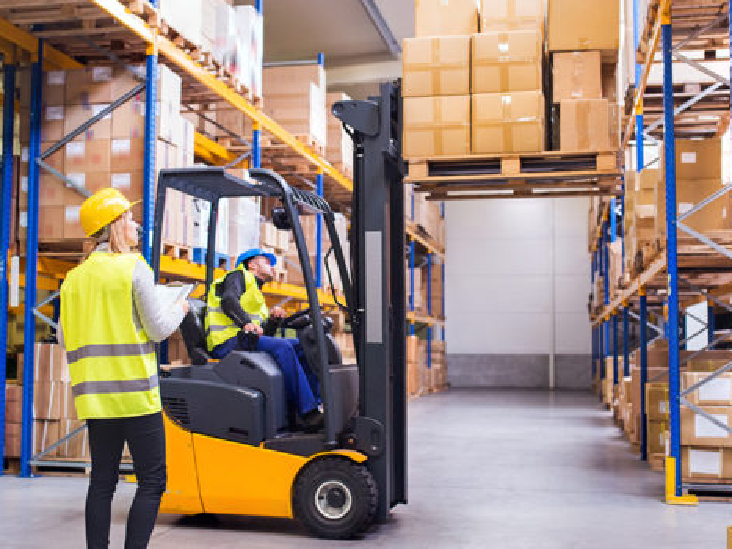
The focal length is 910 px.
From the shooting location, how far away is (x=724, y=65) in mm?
8509

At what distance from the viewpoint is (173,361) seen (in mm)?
9360

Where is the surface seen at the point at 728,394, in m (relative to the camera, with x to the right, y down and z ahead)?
(2.66, 0.88, 6.81)

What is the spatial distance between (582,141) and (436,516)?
8.96ft

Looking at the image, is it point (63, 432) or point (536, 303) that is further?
point (536, 303)

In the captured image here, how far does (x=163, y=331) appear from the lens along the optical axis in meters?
3.66

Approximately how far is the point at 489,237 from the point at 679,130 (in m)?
14.0

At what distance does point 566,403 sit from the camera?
17362 mm

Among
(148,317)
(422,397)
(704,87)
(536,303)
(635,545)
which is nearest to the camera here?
(148,317)

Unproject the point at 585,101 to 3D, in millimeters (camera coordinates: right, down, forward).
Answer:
(1533, -1211, 6451)

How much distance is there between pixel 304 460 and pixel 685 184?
359 cm

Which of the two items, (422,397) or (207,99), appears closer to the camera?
(207,99)

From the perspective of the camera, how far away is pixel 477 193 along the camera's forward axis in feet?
23.8

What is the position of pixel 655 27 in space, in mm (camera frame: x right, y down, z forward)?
(2208, -1882, 7052)

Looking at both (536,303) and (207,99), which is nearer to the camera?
(207,99)

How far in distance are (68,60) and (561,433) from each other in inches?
288

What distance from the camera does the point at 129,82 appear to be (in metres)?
7.26

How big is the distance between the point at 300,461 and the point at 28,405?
3.17 meters

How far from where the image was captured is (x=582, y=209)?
2361cm

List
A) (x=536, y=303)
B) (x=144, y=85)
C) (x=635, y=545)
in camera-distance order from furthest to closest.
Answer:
1. (x=536, y=303)
2. (x=144, y=85)
3. (x=635, y=545)

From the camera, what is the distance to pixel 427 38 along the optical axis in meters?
6.78

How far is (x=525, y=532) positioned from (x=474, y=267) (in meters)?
18.7

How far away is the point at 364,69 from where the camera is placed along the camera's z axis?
17762mm
